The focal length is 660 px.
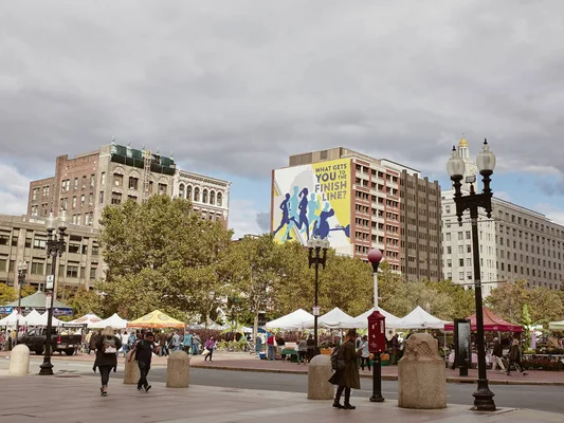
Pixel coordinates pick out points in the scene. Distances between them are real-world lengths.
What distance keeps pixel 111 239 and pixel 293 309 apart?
87.0 ft

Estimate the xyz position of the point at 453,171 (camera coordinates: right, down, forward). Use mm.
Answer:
(4302, -994, 16580)

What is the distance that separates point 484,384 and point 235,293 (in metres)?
52.2

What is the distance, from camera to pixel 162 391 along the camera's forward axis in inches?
744

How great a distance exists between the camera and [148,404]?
604 inches

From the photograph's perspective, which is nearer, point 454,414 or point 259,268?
point 454,414

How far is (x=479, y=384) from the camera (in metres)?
14.5

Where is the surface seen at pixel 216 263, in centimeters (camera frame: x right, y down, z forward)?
(-634, 507, 6369)

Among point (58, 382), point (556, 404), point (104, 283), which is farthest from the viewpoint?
point (104, 283)

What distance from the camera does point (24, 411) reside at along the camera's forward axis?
44.2 feet

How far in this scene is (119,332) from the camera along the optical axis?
6812 cm

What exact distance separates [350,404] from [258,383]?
9.14 metres

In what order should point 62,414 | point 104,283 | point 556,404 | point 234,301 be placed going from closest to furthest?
point 62,414, point 556,404, point 104,283, point 234,301

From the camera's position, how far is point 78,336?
4488 cm

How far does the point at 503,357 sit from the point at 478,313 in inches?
771

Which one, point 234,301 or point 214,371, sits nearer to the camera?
point 214,371

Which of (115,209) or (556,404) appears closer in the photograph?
(556,404)

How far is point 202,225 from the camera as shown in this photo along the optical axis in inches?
2563

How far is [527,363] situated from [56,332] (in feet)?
103

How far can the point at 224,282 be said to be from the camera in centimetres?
6923

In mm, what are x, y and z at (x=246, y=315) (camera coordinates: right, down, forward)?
(-4154, 12033, 76107)

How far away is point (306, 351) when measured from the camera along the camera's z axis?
3960cm

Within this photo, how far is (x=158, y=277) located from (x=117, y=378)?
33219 mm
